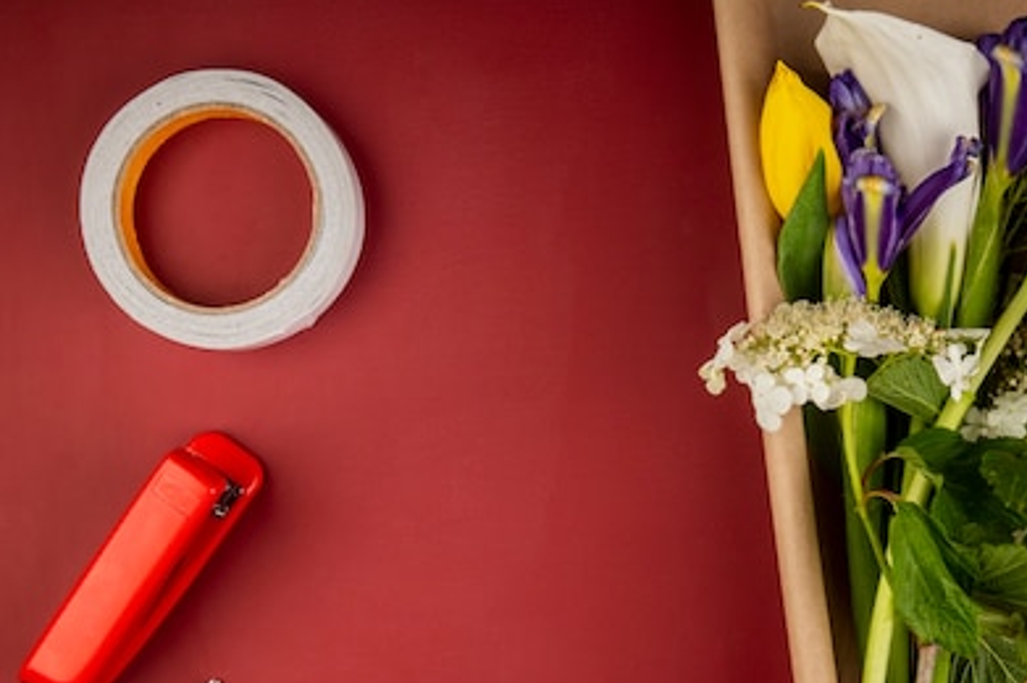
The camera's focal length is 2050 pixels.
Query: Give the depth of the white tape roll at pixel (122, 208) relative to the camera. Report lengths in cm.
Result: Somewhere near 81.5 cm.
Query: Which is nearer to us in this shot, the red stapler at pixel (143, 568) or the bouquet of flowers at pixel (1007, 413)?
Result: The bouquet of flowers.
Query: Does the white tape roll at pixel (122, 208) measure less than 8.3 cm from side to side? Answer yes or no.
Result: no
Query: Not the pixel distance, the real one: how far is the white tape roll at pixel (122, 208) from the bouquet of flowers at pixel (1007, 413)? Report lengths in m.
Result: Roughly 0.368 m in a straight line.
